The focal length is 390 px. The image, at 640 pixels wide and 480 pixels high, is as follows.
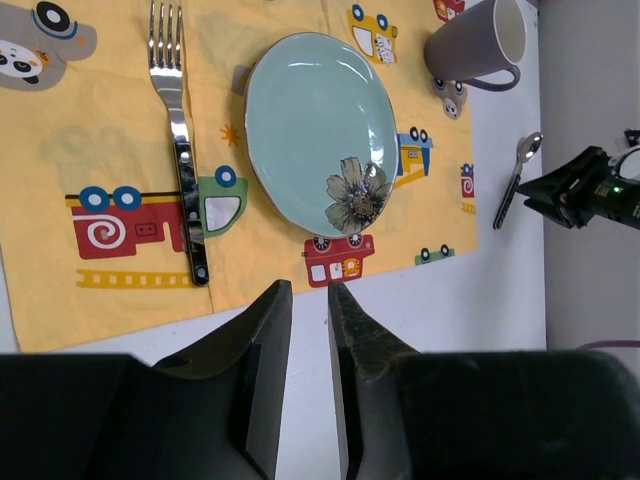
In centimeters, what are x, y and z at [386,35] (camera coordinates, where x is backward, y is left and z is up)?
(-46.2, -7.6, 25.0)

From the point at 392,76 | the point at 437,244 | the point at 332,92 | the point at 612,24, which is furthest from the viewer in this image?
the point at 612,24

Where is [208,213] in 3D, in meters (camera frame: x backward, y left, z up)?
(-0.324, 0.095, 0.027)

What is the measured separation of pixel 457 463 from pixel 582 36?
95.9 centimetres

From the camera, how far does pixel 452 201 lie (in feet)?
1.823

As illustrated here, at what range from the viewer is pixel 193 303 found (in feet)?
1.038

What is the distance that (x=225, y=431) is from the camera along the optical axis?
5.9 cm

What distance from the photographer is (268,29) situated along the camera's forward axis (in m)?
0.356

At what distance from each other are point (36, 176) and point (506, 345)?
2.267 feet

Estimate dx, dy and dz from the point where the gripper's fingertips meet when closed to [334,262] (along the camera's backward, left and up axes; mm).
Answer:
(-264, -18, -1)

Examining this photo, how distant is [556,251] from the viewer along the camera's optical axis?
0.802 m

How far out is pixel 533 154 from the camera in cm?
69.4

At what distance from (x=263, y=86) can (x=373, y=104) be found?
14.0cm

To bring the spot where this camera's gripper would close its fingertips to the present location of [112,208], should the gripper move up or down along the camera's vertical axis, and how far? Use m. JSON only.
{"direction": "up", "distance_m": 0.043}

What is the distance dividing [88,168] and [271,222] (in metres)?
0.152

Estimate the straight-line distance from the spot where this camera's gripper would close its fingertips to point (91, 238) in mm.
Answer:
198

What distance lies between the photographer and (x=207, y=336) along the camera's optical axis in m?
0.091

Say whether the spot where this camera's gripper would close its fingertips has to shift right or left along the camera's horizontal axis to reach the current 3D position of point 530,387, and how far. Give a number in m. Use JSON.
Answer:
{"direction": "right", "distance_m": 0.023}

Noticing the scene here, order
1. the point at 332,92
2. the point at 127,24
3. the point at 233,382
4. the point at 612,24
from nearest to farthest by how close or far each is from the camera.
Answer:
the point at 233,382, the point at 127,24, the point at 332,92, the point at 612,24

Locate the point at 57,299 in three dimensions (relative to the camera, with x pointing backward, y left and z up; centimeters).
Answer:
(-25.7, 17.6, -3.6)

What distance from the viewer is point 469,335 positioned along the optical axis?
592mm

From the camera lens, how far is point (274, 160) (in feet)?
1.169

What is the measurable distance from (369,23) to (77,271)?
0.392 meters

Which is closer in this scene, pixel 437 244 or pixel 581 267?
pixel 437 244

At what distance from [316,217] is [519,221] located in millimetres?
467

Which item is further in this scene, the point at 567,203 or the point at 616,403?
the point at 567,203

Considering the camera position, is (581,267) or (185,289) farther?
(581,267)
